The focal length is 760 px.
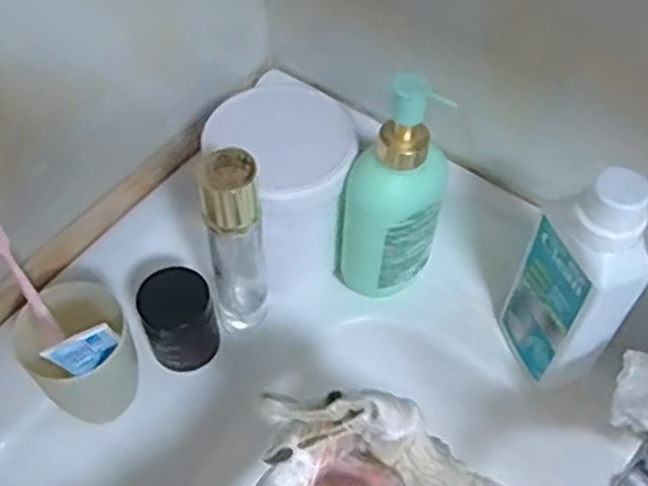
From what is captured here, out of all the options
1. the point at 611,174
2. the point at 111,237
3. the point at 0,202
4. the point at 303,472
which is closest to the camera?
the point at 303,472

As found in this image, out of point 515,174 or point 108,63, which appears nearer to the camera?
point 108,63

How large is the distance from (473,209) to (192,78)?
0.866ft

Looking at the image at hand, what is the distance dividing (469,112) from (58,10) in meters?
0.34

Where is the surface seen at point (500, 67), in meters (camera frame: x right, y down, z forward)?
(0.140, -0.140, 0.615)

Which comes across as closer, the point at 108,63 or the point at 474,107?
the point at 108,63

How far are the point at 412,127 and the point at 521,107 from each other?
0.13m

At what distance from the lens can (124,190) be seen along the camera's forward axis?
65.7 centimetres

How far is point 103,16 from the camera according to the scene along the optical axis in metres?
0.52

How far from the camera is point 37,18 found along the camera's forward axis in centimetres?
47.5

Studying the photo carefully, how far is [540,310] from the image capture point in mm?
572

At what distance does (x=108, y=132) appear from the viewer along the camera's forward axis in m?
0.59

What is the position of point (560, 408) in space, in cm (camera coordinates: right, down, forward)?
(18.9, 13.2, 62.1)

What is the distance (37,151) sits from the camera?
542 millimetres

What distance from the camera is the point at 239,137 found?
23.30 inches

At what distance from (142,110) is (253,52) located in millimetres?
134

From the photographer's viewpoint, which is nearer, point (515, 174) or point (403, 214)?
point (403, 214)

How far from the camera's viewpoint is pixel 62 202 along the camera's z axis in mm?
596

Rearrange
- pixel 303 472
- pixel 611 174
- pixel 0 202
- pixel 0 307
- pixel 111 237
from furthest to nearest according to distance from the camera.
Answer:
1. pixel 111 237
2. pixel 0 307
3. pixel 0 202
4. pixel 611 174
5. pixel 303 472

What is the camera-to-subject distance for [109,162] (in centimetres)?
61.4

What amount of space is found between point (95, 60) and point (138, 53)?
0.04 metres

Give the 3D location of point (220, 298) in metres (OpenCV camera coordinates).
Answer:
(-0.086, 0.046, 0.629)

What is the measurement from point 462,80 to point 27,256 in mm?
385
